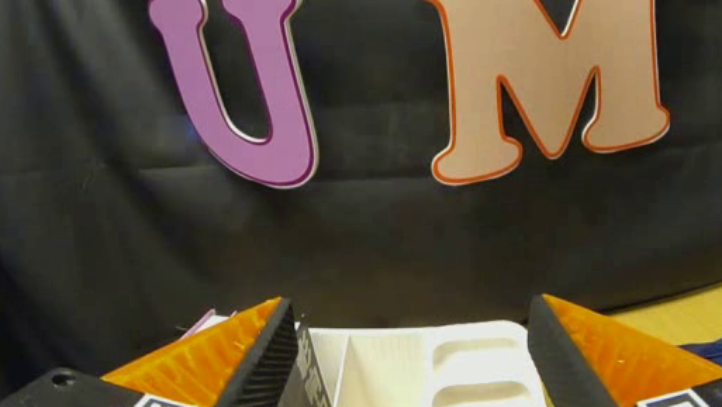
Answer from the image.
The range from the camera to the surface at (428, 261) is 63.1 cm.
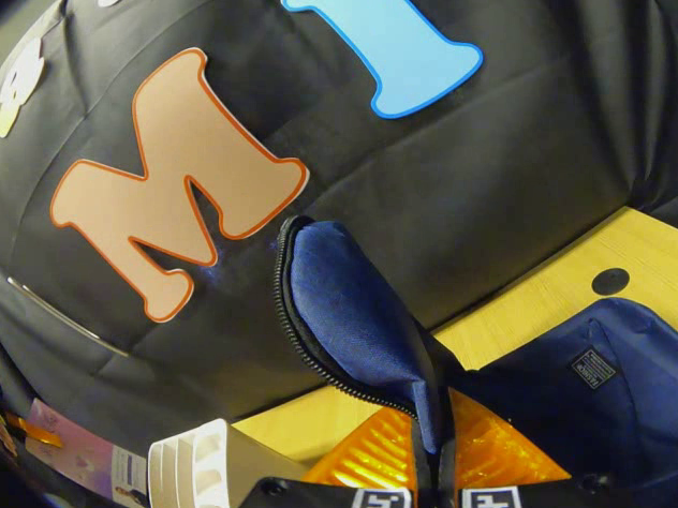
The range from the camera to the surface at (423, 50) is 33.0 cm.
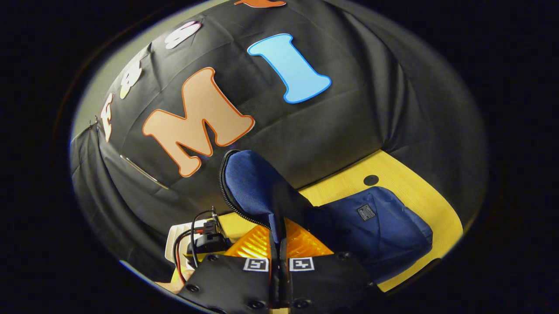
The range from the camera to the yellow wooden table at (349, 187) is 39.3 cm.
